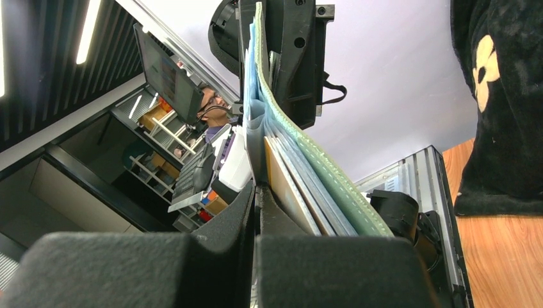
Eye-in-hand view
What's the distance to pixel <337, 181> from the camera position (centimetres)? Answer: 9.5 centimetres
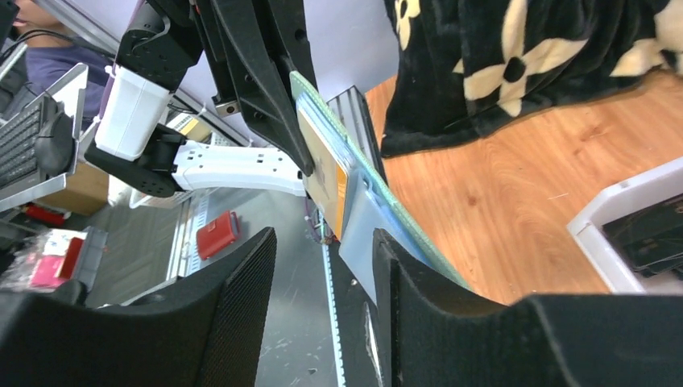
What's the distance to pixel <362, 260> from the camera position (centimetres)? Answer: 21.0 centimetres
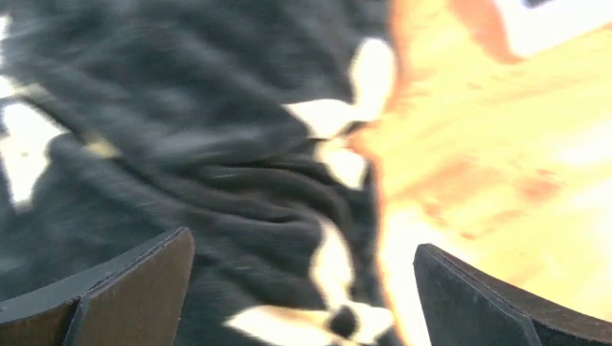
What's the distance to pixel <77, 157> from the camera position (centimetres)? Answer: 22.6 centimetres
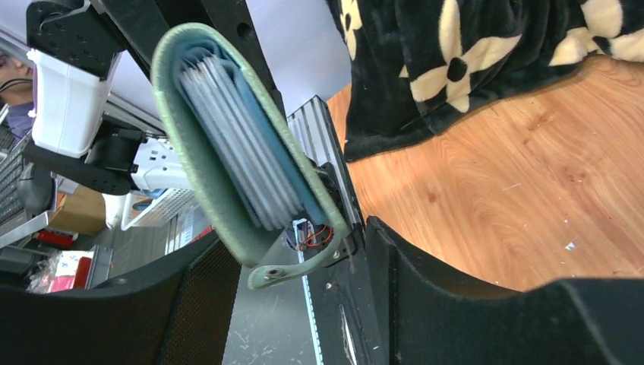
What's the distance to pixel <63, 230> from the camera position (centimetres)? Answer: 376.6 centimetres
